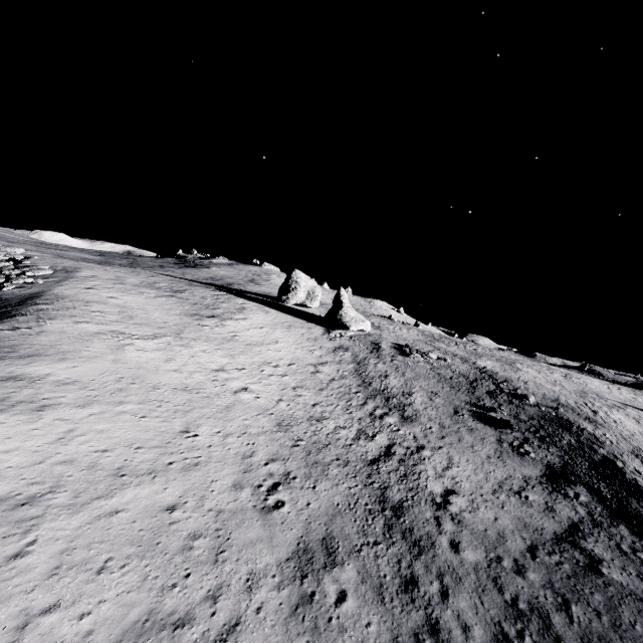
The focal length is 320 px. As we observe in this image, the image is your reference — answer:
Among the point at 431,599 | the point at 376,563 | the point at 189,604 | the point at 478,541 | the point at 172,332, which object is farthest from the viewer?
the point at 172,332

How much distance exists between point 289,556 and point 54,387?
14110 millimetres

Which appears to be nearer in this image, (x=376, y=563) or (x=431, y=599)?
(x=431, y=599)

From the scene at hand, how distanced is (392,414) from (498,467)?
840cm

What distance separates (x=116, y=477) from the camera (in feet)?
39.9

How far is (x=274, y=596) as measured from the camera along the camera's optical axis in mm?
9609

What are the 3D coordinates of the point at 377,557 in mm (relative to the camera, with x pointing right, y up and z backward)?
(2152, -9091, -12406)

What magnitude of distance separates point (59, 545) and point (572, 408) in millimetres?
42559

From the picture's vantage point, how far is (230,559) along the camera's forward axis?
10414mm

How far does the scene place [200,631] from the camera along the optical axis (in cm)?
799

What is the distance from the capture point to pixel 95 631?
7.31m

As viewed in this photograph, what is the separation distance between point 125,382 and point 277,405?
32.8 ft

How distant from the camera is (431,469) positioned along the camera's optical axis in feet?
67.2

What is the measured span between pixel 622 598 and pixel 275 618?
46.2 ft

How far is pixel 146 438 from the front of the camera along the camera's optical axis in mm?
15125

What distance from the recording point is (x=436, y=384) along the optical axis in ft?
117

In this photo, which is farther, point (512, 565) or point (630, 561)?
point (630, 561)

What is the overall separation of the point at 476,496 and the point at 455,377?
70.0 feet

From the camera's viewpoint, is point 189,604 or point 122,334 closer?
point 189,604

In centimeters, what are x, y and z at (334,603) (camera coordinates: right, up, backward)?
(39, -870, -992)

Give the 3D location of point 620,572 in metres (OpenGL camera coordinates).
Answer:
(13.34, -11.19, -14.35)

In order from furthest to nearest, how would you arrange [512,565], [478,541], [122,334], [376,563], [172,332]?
1. [172,332]
2. [122,334]
3. [478,541]
4. [512,565]
5. [376,563]

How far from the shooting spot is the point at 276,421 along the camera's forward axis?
70.5 feet
